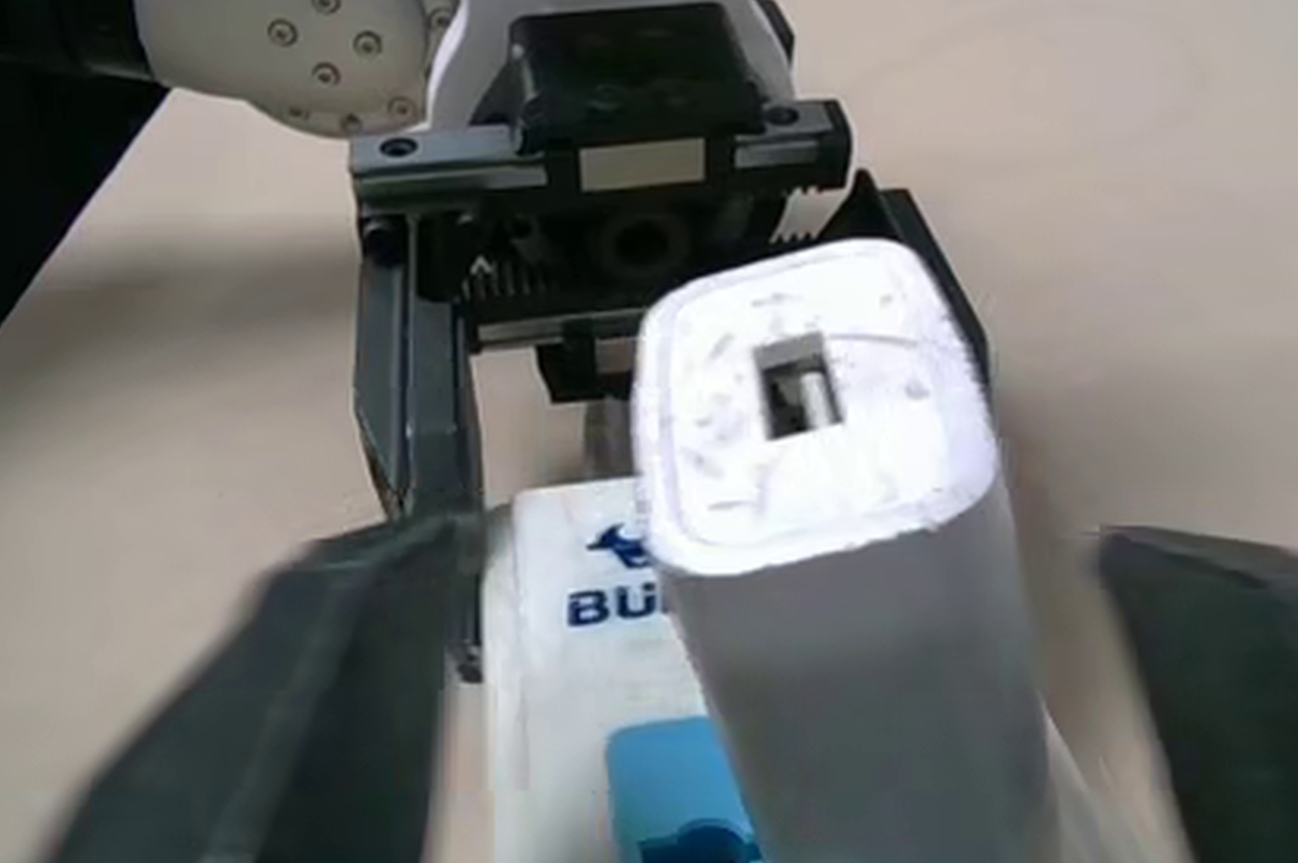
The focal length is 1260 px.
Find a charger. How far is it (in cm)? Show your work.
Position in the image: (855, 631)
Endpoints: (692, 660), (1021, 587)
Size in pixels = √((1021 − 692)² + (660 − 587)²) = 337 px
Actual size ≈ 2.2 cm
Depth = focal length × actual size ÷ size in pixels = 1260 × 2.2 ÷ 337 = 8.2 cm
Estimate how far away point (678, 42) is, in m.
0.186
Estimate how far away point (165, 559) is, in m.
0.208
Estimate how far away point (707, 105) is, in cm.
17.8
